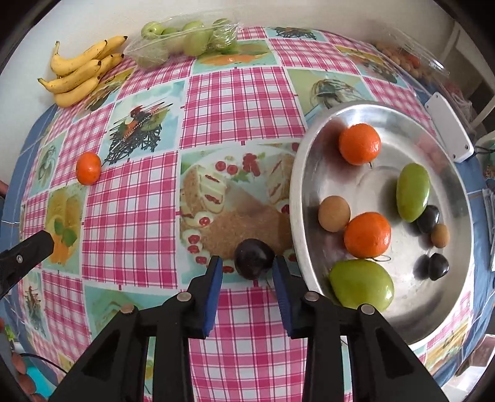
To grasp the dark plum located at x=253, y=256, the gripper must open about 3 cm.
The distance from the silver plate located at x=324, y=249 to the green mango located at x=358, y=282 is 4 cm.
